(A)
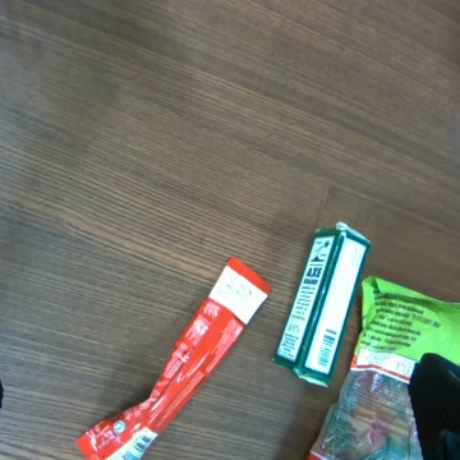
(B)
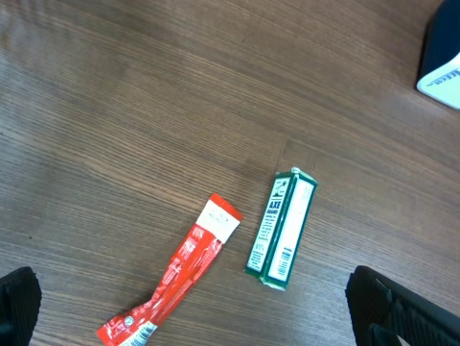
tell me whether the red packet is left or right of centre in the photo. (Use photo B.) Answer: left
